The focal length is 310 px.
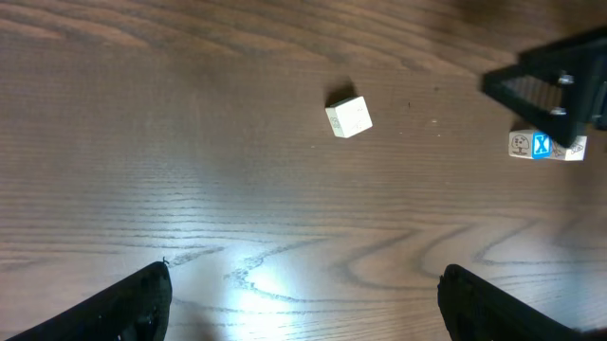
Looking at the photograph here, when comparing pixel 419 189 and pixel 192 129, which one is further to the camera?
pixel 419 189

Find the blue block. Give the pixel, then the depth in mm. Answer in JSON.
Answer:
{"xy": [542, 147], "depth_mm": 354}

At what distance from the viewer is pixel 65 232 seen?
25.9 cm

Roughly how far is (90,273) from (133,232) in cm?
5.0

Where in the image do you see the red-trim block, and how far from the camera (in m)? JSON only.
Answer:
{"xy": [348, 116], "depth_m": 0.282}

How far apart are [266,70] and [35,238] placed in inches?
9.51

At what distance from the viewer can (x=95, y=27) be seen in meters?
0.24

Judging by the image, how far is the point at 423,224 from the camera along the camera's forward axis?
1.192ft

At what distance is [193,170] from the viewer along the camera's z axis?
0.28m

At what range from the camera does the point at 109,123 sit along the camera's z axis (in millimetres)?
255

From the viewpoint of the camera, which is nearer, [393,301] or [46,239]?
[46,239]

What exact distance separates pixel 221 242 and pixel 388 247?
186 mm

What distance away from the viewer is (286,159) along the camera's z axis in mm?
303

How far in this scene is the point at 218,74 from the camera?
10.77 inches

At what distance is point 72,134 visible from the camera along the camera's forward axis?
24.9cm

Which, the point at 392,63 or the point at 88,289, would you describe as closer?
the point at 88,289

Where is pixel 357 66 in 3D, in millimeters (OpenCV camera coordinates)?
(51, -105, 309)

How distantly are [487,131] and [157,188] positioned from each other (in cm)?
36.8

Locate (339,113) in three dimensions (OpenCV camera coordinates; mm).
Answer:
(30, -52, 280)
